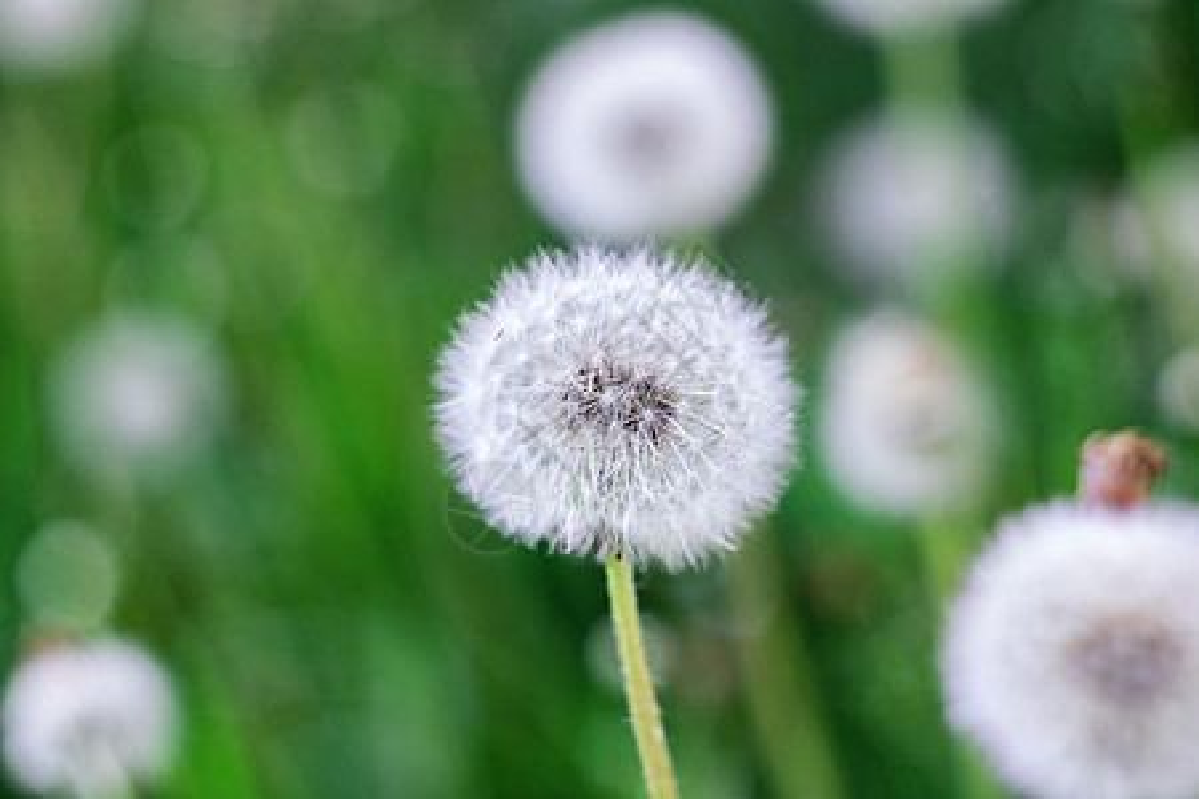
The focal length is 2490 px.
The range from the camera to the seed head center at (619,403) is 30.6 centimetres.
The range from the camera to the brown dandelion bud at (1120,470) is 32.2 centimetres.
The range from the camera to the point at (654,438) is 30.6 centimetres.
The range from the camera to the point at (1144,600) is 31.7 centimetres.
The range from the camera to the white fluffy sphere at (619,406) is 30.6 centimetres.
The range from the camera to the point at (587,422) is 30.6 centimetres.
